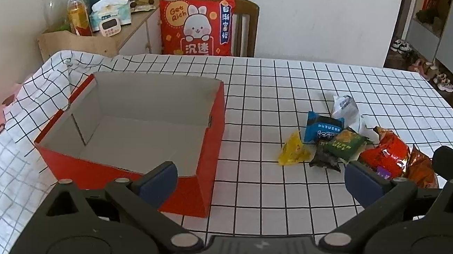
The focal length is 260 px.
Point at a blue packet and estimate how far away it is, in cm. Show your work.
Pixel: (321, 127)
Edges: (306, 126), (339, 132)
Size in pixels = √((339 - 306)² + (132 - 126)²) = 34 px
Actual size ≈ 6.3 cm
Depth = focal length × actual size / size in pixels = 260 × 6.3 / 34 = 48.2 cm
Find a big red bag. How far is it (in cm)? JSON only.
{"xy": [195, 27], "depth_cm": 110.4}
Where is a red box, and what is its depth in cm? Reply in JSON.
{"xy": [124, 122], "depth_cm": 47.8}
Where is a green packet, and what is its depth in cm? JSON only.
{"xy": [346, 143], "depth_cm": 42.3}
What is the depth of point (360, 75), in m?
0.704
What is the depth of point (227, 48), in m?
1.206
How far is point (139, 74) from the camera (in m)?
0.442
